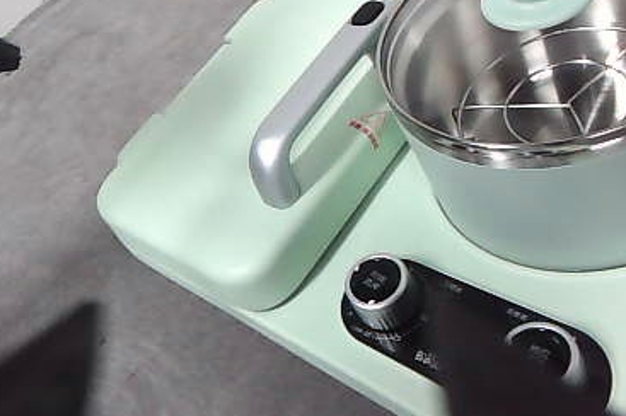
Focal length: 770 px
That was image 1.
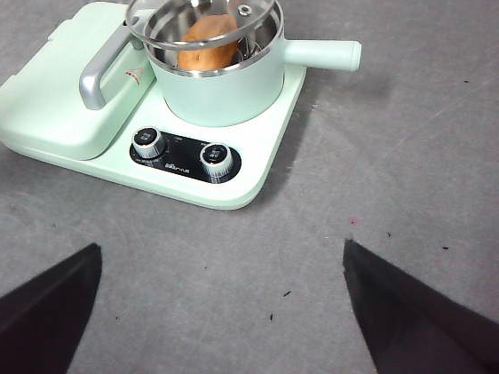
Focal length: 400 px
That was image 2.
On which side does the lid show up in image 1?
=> right
